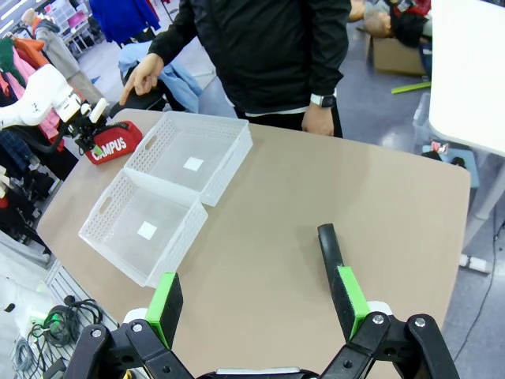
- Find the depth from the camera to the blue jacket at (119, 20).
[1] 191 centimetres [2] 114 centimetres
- [1] 191 centimetres
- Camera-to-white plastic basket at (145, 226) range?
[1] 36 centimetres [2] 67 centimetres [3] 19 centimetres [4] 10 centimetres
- [2] 67 centimetres
